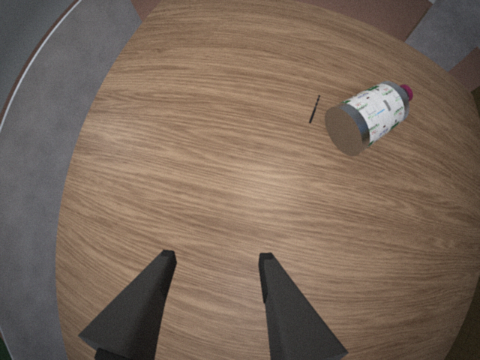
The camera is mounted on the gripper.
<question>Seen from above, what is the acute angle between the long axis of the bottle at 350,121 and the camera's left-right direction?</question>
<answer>around 30°</answer>
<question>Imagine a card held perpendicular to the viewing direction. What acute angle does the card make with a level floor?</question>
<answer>around 10°</answer>
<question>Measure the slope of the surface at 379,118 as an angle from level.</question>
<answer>around 23°</answer>
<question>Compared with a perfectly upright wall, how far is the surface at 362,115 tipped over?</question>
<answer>around 88°</answer>
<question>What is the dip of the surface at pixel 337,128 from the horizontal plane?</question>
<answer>around 90°</answer>
